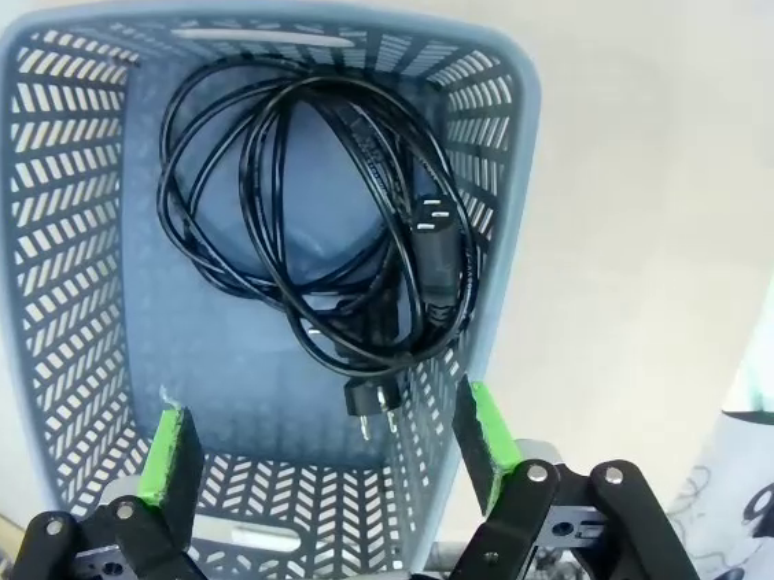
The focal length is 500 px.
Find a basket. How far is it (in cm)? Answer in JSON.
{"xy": [120, 329], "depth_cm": 33.0}
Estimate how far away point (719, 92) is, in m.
0.261
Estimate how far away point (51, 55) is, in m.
0.192
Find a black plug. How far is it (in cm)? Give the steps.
Position in the image: (367, 395)
Opposite edges: (348, 410), (397, 408)
Size in the image = √((397 - 348)² + (410 - 408)²) = 49 px
True size ≈ 3.2 cm
Distance = focal length × true size / size in the image = 500 × 3.2 / 49 = 32.7 cm
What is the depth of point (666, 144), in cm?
27.8
